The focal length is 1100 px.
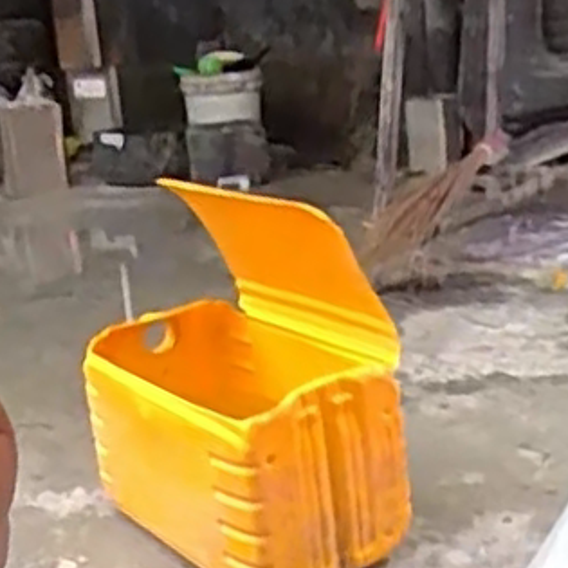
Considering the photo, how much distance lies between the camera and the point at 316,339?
1.341m

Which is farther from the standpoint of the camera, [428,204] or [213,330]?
[428,204]

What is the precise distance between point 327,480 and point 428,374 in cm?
70.9

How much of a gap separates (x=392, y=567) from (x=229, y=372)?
395 millimetres

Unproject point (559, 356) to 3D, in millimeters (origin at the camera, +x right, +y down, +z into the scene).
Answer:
(465, 122, 1855)

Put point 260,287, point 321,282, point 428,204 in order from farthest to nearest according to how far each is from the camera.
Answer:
point 428,204, point 260,287, point 321,282

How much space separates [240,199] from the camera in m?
1.233

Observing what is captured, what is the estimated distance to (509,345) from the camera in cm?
191.4

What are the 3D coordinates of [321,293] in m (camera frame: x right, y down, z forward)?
(0.044, 0.011, 1.284)

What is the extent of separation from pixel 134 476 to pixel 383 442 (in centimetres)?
32.3

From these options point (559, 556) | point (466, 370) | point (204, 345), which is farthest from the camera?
point (466, 370)

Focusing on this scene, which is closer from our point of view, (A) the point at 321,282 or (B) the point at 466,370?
(A) the point at 321,282

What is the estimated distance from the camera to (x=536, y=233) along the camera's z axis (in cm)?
267.4

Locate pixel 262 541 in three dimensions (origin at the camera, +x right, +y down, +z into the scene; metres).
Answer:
(-0.022, 0.269, 1.140)

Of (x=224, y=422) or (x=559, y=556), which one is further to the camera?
(x=224, y=422)

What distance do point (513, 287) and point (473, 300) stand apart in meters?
0.091

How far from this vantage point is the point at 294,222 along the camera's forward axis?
3.877ft

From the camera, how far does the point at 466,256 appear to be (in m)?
2.418

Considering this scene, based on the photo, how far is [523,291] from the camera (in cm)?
222.8

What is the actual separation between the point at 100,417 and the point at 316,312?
298 millimetres

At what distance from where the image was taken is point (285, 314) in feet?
4.552

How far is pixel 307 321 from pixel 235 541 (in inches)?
12.16

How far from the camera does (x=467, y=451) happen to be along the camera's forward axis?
157.3 cm
